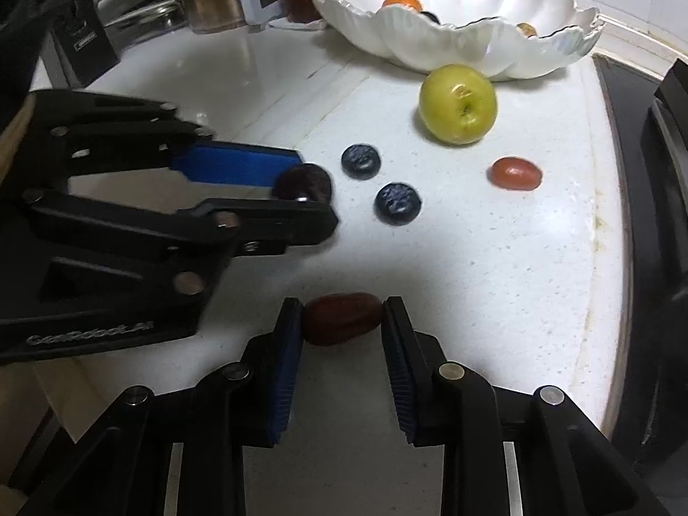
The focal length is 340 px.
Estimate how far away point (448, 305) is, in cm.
13.5
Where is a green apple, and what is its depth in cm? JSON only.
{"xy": [455, 102], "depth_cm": 17.3}
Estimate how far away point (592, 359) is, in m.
0.106
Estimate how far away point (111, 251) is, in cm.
7.3
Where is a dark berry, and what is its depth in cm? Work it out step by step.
Location: (360, 160)
Opposite edges: (341, 161), (380, 161)
Apparent size = 380 - 341 = 39 px
Physical size ~ 2.1 cm
Distance from the camera = focal length * physical size / apparent size = 340 * 2.1 / 39 = 18.3 cm
